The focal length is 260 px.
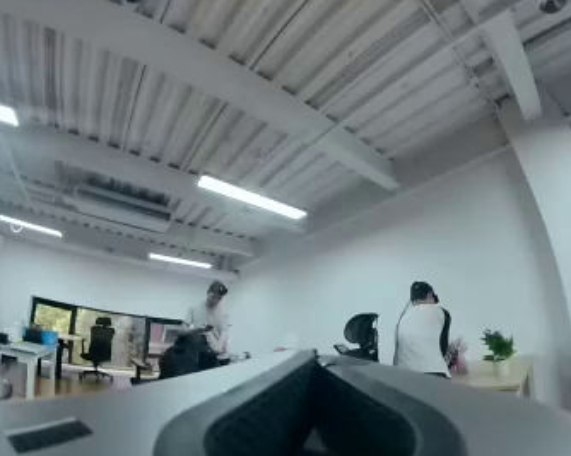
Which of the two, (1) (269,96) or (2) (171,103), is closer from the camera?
(1) (269,96)

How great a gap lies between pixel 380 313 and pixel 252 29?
283.4cm

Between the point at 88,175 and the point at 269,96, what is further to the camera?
the point at 88,175

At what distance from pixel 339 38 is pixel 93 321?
6.15 meters

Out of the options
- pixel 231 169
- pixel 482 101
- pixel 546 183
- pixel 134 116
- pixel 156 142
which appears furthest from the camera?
pixel 231 169

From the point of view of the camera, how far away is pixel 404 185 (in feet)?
8.52

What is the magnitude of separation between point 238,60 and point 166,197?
2.48m

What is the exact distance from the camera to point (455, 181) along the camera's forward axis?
2.17m

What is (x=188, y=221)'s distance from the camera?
4421mm

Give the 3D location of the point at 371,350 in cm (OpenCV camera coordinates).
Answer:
(46.4, 68.7, 129.3)

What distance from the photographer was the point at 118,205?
3.21 meters

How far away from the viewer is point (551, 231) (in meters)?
1.29

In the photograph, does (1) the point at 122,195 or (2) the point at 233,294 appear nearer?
(1) the point at 122,195

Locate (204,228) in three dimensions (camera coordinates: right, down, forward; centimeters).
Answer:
(-150.5, 0.3, 471.2)

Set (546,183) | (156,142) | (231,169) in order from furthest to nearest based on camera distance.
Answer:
(231,169)
(156,142)
(546,183)

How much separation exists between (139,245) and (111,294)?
114.4 cm

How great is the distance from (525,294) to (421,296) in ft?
3.29

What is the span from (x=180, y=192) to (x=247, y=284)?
9.017ft

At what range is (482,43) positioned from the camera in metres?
1.29

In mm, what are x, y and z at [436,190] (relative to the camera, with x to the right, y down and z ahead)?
(1536, -382, 2330)

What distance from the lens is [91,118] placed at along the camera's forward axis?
7.127ft

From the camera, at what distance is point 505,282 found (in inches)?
64.95

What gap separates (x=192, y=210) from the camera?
13.275 ft
